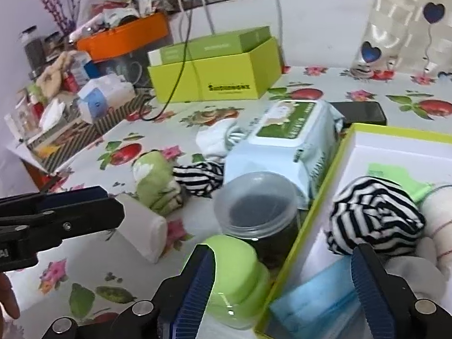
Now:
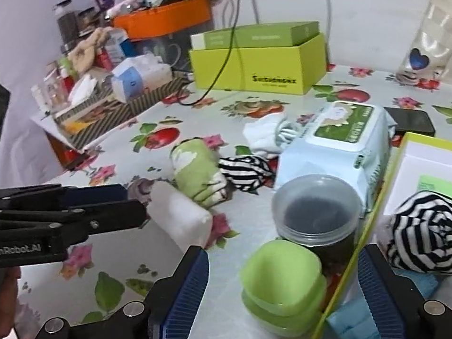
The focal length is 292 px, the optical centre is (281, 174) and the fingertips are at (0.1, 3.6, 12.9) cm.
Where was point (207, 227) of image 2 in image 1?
[163, 232]
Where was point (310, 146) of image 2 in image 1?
[252, 146]
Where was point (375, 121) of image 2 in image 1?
[317, 116]
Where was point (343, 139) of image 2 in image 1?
[283, 136]
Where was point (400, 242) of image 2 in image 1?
[336, 228]
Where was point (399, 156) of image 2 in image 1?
[345, 147]
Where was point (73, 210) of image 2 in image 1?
[44, 213]
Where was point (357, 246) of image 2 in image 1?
[297, 236]
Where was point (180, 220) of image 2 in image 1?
[140, 228]
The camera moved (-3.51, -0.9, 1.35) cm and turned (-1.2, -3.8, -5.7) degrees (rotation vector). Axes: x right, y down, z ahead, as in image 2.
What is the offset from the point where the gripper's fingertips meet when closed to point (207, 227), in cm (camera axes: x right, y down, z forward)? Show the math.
Match in image 1: (163, 232)
Lens distortion: too large to triangulate
Depth ≈ 26.4 cm
Right of the camera ≈ -6.9 cm
Down from the camera ≈ 4.9 cm
Offset = (right, down, depth) - fingertips = (-6.9, 4.9, 26.4) - (0.1, 3.6, 12.9) = (-7.0, 1.3, 13.5) cm
Would the fingertips close on that exact spot? no
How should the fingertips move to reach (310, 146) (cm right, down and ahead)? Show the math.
Match in image 1: (252, 146)
Lens distortion: small
With the camera's turn undone = (252, 146) rotated by (1.2, 3.8, 5.7) degrees = (275, 138)
Parallax in x = 275 - 310 = -35 px
Pixels from centre = 275 - 281 = -6 px
Depth = (focal length * move right - pixels from centre * move ahead) / parallax = (292 * (-3.51) - (-6) * 1.35) / (-35) = (-1024.92 - (-8.1)) / (-35) = -1016.82 / (-35) = 29.1 cm
Right of the camera = (x - centre x) * depth / focal length = (310 - 281) * 29.1 / 292 = 2.9 cm
Down from the camera = (y - centre y) * depth / focal length = (146 - 174) * 29.1 / 292 = -2.8 cm
Offset = (right, down, depth) - fingertips = (2.9, -2.8, 29.1) - (0.1, 3.6, 12.9) = (2.8, -6.4, 16.2) cm
Would the fingertips close on that exact spot? no
